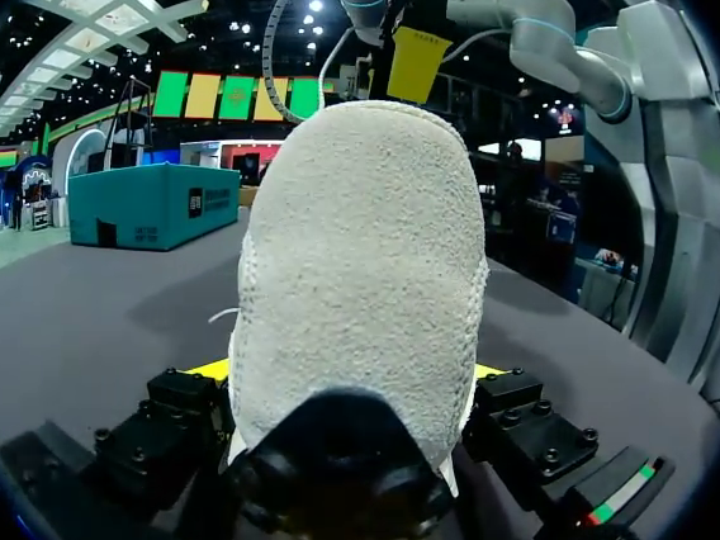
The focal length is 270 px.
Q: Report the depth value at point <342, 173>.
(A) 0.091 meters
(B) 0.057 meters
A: B
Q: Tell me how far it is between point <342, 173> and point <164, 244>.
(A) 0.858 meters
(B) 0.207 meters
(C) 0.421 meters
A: C
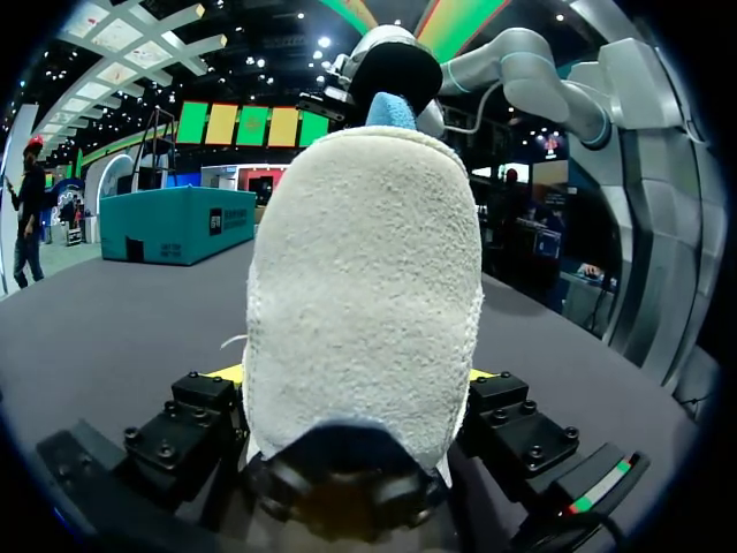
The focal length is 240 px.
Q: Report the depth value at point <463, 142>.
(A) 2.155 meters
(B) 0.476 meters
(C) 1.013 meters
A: A
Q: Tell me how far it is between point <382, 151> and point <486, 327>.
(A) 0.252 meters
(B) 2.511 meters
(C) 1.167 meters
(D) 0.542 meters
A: A
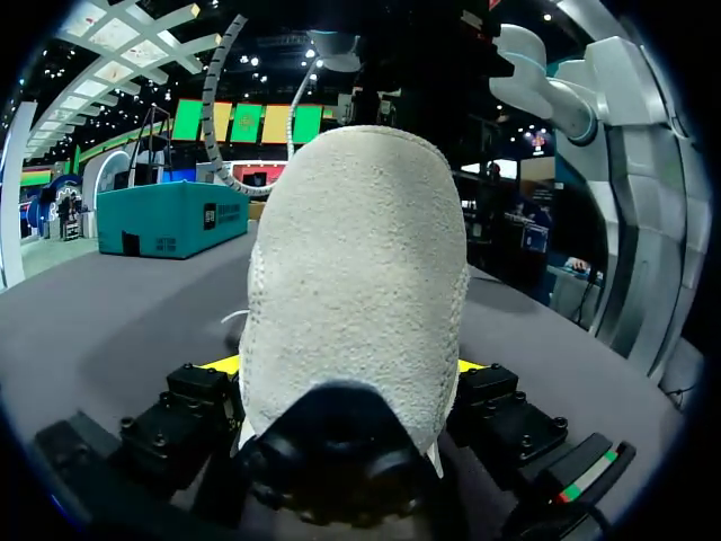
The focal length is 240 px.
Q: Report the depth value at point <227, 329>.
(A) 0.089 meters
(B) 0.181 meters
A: B
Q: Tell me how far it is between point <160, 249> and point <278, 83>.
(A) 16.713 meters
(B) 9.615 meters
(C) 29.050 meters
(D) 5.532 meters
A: D
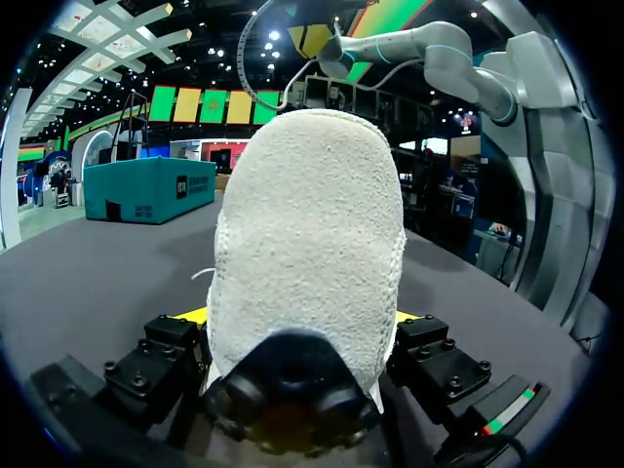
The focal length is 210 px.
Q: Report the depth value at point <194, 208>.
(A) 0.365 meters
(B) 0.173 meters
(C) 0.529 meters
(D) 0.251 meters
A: C
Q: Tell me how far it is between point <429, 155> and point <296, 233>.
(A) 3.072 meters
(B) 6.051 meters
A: A
